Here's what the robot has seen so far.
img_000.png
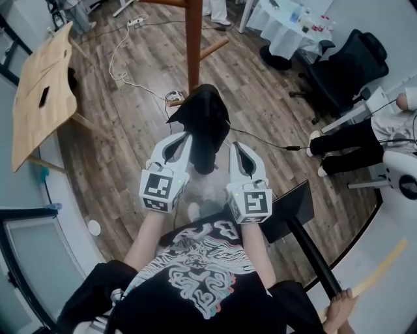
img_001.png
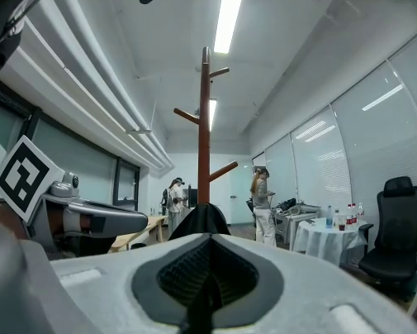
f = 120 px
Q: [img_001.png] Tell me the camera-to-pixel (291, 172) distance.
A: 2.46m.
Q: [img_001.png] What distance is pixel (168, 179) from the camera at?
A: 4.22m.
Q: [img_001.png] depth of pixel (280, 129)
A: 2.82m.
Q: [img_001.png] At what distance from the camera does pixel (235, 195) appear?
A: 4.25m.
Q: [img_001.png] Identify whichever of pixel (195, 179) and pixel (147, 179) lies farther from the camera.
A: Pixel (195, 179).
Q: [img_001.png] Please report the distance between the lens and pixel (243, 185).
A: 4.35m.
